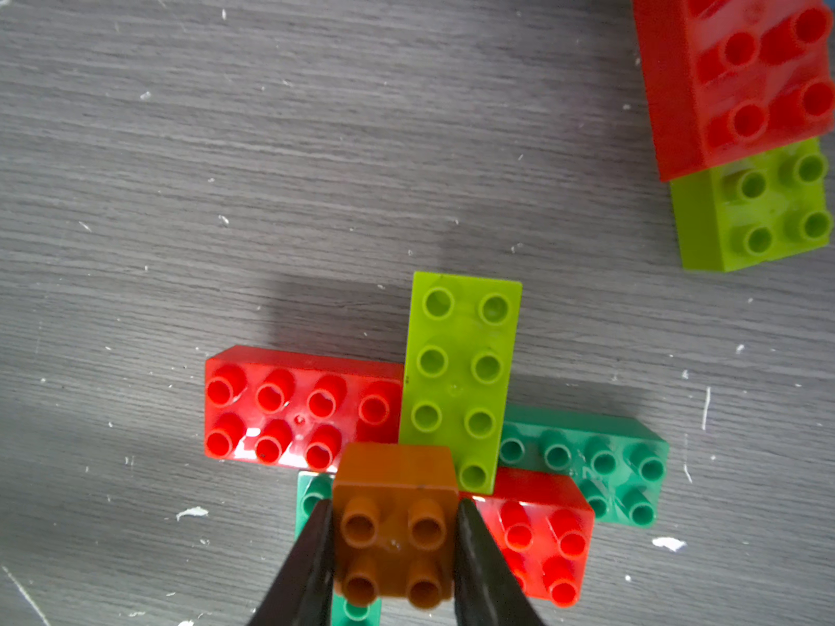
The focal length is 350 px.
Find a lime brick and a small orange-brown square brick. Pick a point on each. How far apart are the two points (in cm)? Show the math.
Lime brick: pixel (463, 311), depth ≈ 10.2 cm
Small orange-brown square brick: pixel (393, 483), depth ≈ 8.5 cm
Gap across the image ≈ 4.4 cm
Depth gap = 10.2 − 8.5 = 1.7 cm
Straight-line distance = √(gap across the image² + depth gap²) = √(4.4² + 1.7²) = 4.7 cm
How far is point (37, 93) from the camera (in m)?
0.144
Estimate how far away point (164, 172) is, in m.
0.144
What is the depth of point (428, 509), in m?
0.082
